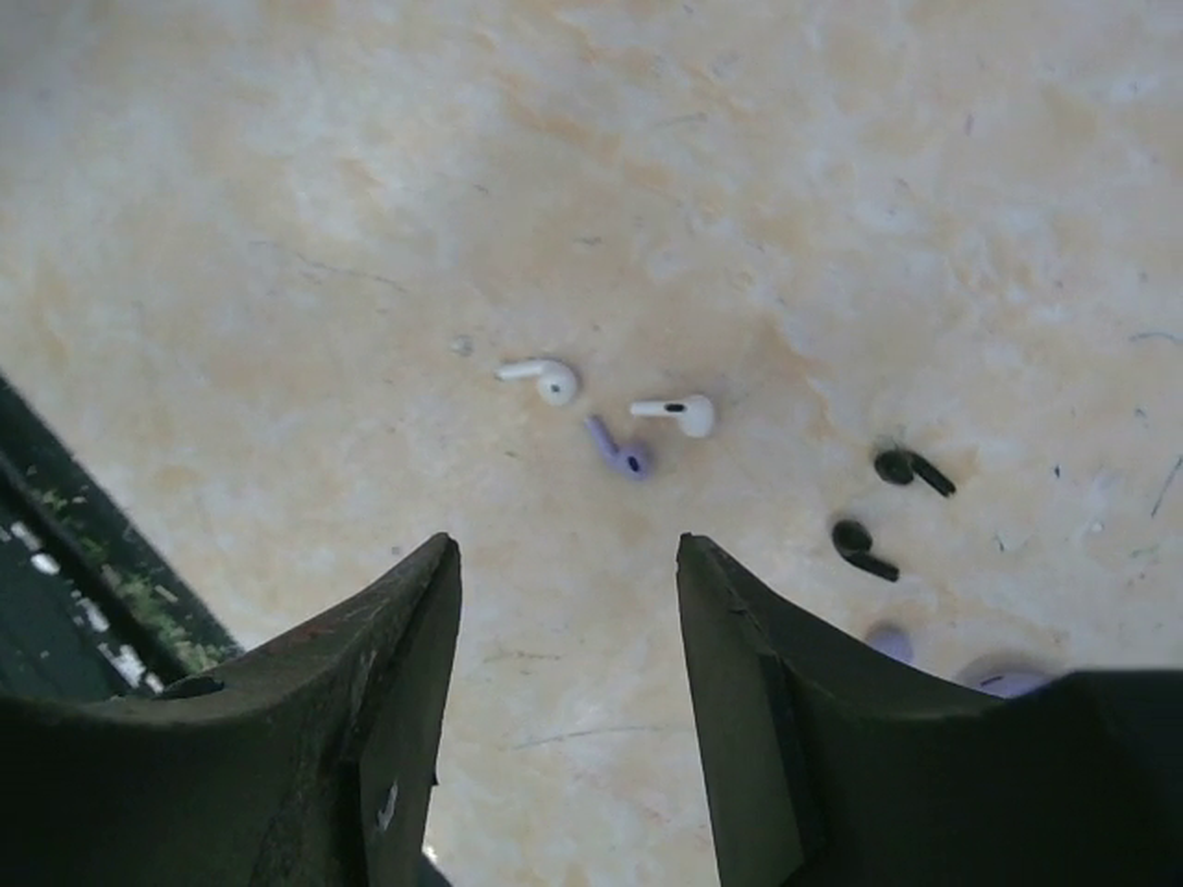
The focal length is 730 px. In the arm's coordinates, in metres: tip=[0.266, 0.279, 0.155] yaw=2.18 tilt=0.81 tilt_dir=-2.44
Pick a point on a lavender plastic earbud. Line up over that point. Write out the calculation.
Lavender plastic earbud: at (631, 461)
Spot straight below the gripper: (614, 477)
Error right in the image ≈ 0.007 m
Error up in the image ≈ 0.008 m
Image right, in the arm's axes = (cos(yaw), sin(yaw)) = (cos(2.18), sin(2.18)) = (-0.572, 0.820)
Image up, in the arm's axes = (-sin(yaw), cos(yaw)) = (-0.820, -0.572)
Move = error right × image right + error up × image up = 0.007 × (-0.572, 0.820) + 0.008 × (-0.820, -0.572) = (-0.011, 0.001) m
New position = tip + move = (0.266, 0.279) + (-0.011, 0.001) = (0.255, 0.280) m
Distance to move = √((-0.011)² + 0.001²) = 0.011 m
Lined up to begin with (within 0.02 m)? 0.011 < 0.02, so yes
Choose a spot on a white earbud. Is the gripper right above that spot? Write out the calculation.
White earbud: at (557, 377)
Spot straight below the gripper: (614, 477)
Error right in the image ≈ -0.021 m
Error up in the image ≈ 0.039 m
Image right, in the arm's axes = (cos(yaw), sin(yaw)) = (cos(2.18), sin(2.18)) = (-0.572, 0.820)
Image up, in the arm's axes = (-sin(yaw), cos(yaw)) = (-0.820, -0.572)
Move = error right × image right + error up × image up = -0.021 × (-0.572, 0.820) + 0.039 × (-0.820, -0.572) = (-0.020, -0.040) m
New position = tip + move = (0.266, 0.279) + (-0.020, -0.040) = (0.246, 0.239) m
Distance to move = √((-0.020)² + (-0.040)²) = 0.045 m
Lined up (within 0.02 m)? 0.045 ≥ 0.02, so no
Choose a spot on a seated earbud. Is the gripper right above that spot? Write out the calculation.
Seated earbud: at (853, 540)
Spot straight below the gripper: (614, 477)
Error right in the image ≈ 0.091 m
Error up in the image ≈ -0.022 m
Image right, in the arm's axes = (cos(yaw), sin(yaw)) = (cos(2.18), sin(2.18)) = (-0.572, 0.820)
Image up, in the arm's axes = (-sin(yaw), cos(yaw)) = (-0.820, -0.572)
Move = error right × image right + error up × image up = 0.091 × (-0.572, 0.820) + (-0.022) × (-0.820, -0.572) = (-0.034, 0.087) m
New position = tip + move = (0.266, 0.279) + (-0.034, 0.087) = (0.232, 0.366) m
Distance to move = √((-0.034)² + 0.087²) = 0.093 m
Lined up (within 0.02 m)? 0.093 ≥ 0.02, so no
